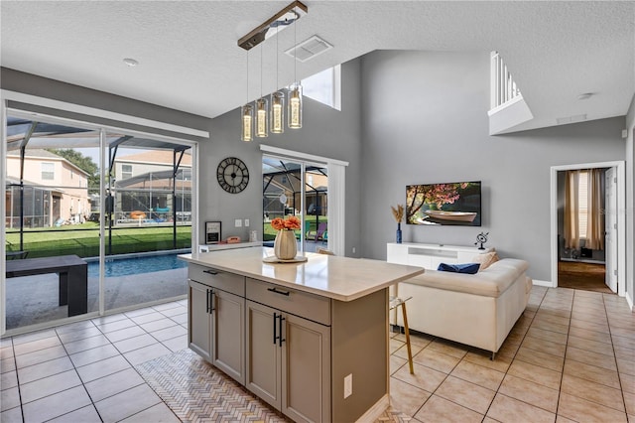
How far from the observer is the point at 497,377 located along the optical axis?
2369 mm

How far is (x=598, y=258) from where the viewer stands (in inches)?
278

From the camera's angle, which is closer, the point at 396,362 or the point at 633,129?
the point at 396,362

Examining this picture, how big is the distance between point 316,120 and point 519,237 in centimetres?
432

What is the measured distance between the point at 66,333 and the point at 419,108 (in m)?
6.78

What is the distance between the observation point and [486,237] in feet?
18.6

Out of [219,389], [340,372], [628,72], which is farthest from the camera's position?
[628,72]

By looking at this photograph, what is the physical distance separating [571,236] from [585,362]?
599 cm

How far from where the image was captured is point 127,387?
227 cm

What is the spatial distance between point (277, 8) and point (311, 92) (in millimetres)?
4452

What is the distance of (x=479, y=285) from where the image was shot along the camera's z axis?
104 inches

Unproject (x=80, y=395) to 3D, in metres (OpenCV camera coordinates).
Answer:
(-1.67, 1.30, 2.17)

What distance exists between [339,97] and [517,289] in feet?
17.2

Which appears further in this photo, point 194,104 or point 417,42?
point 194,104

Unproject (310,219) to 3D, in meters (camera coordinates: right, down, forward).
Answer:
(-0.16, 0.18, 6.50)

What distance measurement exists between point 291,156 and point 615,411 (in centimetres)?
510

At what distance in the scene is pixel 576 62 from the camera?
273 centimetres

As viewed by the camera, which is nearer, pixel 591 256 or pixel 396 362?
pixel 396 362

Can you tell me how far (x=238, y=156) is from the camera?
4.97m

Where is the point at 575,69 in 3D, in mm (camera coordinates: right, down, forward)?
(2399, -1321, 2865)

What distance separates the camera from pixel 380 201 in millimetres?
7133

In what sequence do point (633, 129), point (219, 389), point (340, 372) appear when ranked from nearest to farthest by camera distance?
1. point (340, 372)
2. point (219, 389)
3. point (633, 129)

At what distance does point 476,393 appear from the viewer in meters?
2.17
